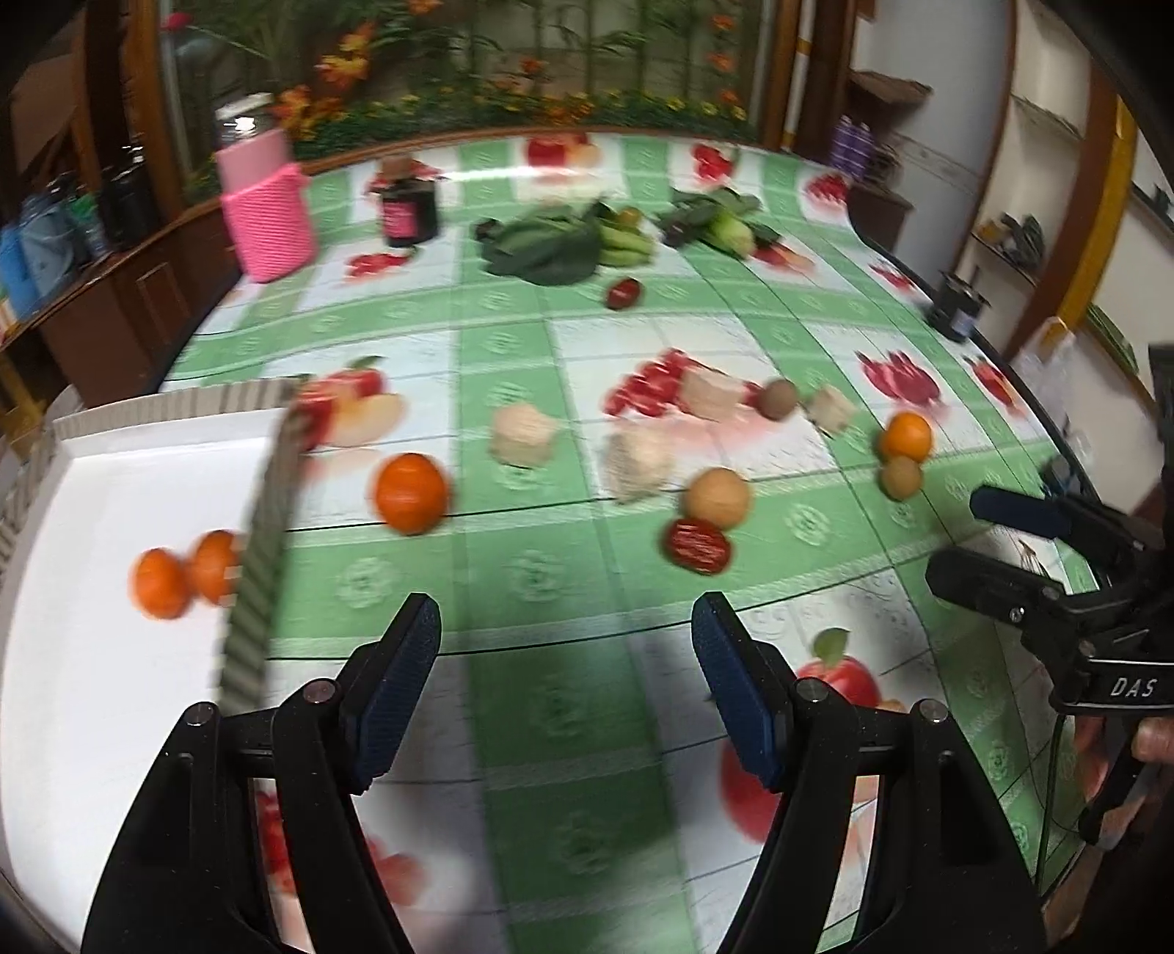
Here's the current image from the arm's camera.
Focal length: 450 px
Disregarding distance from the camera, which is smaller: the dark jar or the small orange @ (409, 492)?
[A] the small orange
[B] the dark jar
A
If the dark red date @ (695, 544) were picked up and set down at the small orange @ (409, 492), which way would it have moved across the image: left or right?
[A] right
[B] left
B
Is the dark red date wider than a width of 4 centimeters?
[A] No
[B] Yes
A
